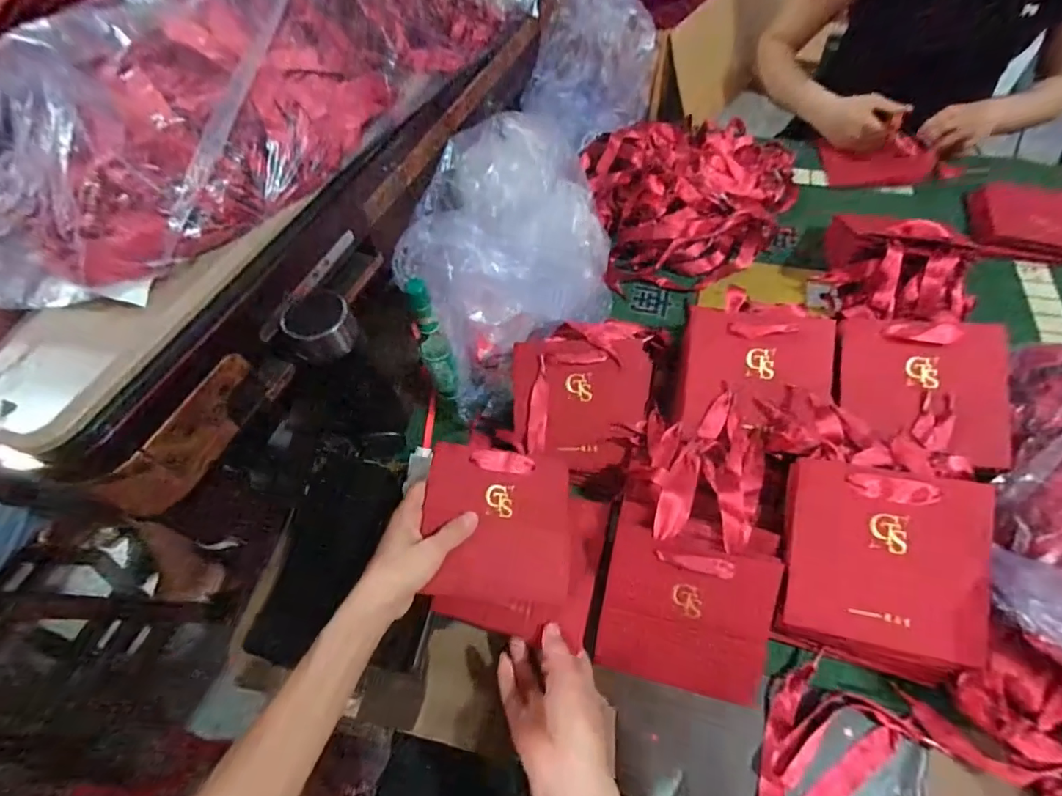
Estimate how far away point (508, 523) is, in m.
0.467
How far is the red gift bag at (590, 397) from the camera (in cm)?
53.9
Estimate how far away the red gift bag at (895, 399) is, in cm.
47.7
